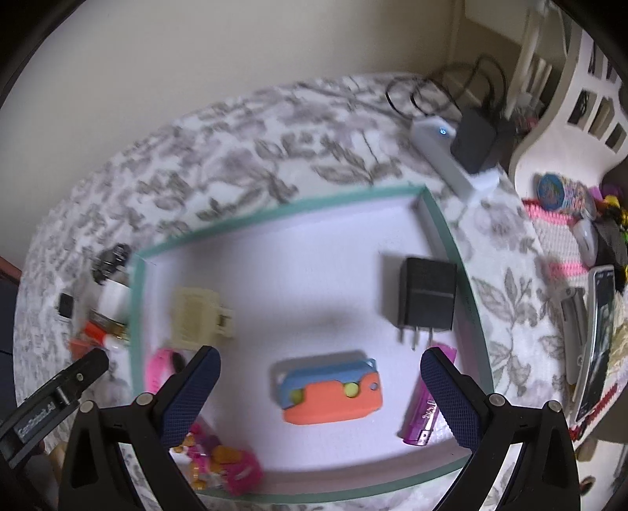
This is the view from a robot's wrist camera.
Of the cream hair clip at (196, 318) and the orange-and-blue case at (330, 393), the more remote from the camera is the cream hair clip.
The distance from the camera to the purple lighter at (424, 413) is 0.144 metres.
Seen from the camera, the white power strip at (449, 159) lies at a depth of 0.201 metres.
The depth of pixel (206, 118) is 0.317 metres.
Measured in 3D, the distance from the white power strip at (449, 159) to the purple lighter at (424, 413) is 0.234 metres.
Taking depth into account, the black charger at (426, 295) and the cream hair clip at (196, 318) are 0.173 metres apart.
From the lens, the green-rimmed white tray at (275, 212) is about 0.197 metres away.
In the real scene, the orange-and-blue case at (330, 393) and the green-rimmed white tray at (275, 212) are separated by 0.147 metres, point to point.
